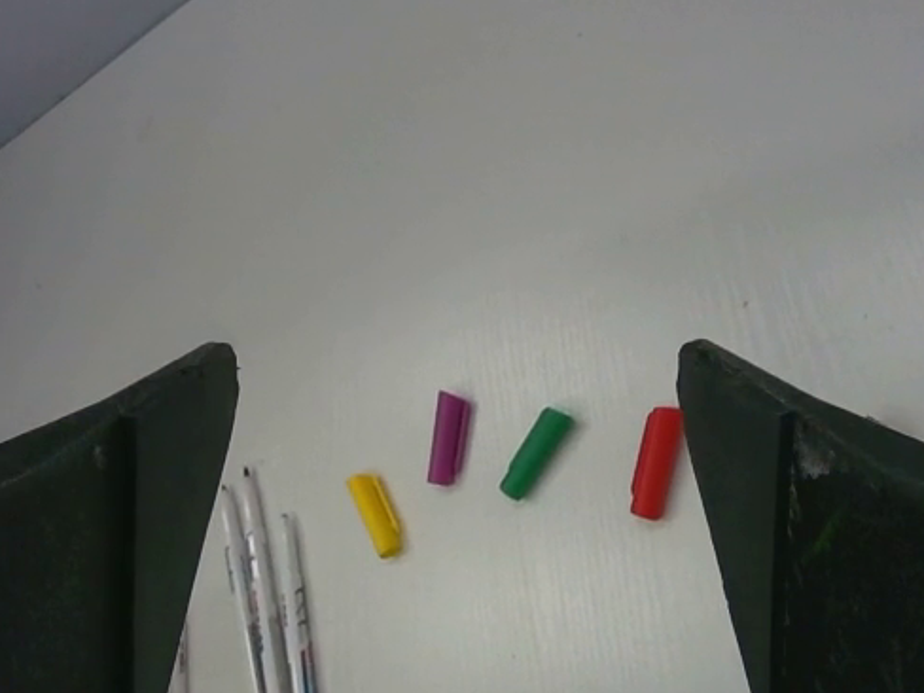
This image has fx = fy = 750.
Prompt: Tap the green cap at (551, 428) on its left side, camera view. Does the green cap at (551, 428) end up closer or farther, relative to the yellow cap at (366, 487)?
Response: Farther.

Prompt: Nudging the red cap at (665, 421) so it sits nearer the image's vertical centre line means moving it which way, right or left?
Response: Left.

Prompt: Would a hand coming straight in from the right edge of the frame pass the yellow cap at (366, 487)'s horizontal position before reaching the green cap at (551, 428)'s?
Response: No.

